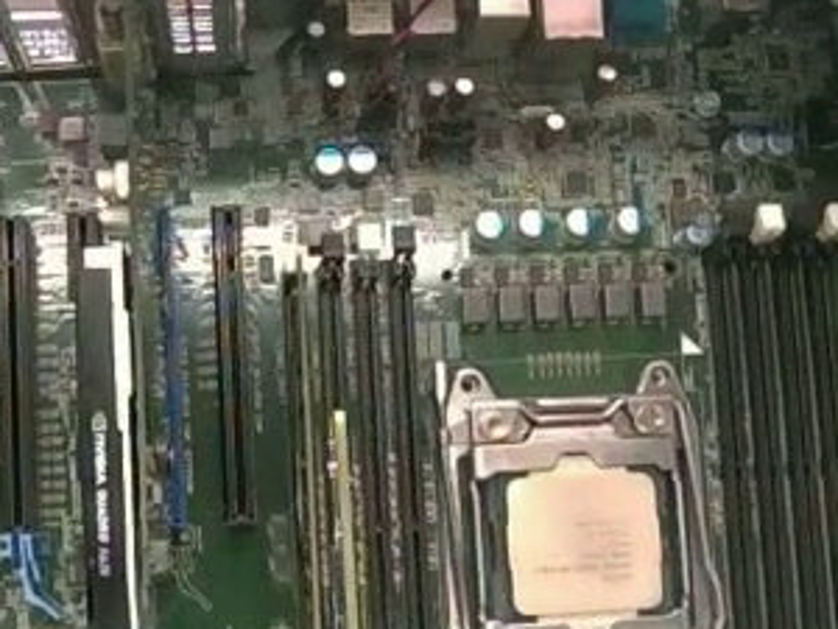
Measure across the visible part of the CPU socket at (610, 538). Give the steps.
True size ≈ 7.3 cm
Edges: (452, 550), (705, 532)
Size in the image = √((705 - 452)² + (550 - 532)²) = 254 px
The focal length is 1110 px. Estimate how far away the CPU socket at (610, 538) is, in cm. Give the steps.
Depth = focal length · true size / size in the image = 1110 · 7.3 / 254 = 31.9 cm
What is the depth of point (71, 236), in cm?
31.1
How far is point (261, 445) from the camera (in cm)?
31.7
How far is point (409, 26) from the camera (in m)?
0.314
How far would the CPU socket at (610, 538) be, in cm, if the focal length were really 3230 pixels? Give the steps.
Depth = focal length · true size / size in the image = 3230 · 7.3 / 254 = 92.8 cm
